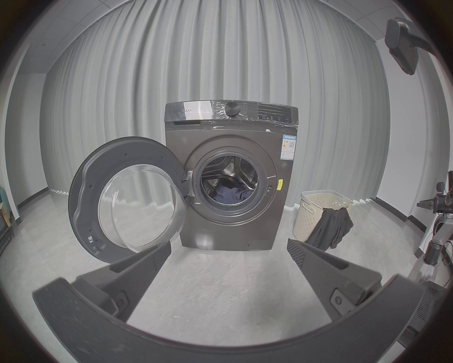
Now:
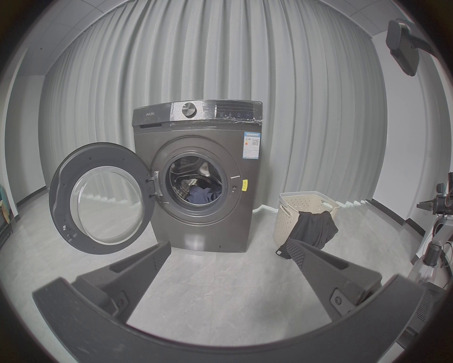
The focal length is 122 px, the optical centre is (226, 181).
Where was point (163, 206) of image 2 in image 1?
[194, 207]
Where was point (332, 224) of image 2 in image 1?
[348, 220]
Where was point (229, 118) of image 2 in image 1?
[271, 121]
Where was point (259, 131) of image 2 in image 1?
[295, 134]
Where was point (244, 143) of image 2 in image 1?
[282, 145]
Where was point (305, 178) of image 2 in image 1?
[317, 177]
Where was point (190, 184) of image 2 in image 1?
[215, 184]
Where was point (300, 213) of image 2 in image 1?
[324, 209]
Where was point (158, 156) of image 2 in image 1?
[194, 155]
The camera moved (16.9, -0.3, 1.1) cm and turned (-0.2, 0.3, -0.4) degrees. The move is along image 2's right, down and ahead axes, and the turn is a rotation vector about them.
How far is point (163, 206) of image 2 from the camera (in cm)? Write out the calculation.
In image 1: (194, 207)
Lens distortion: too large to triangulate
Depth by eye ≈ 61.3 cm
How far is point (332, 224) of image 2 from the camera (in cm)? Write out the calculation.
In image 1: (348, 220)
Lens distortion: too large to triangulate
Depth by eye ≈ 55.4 cm
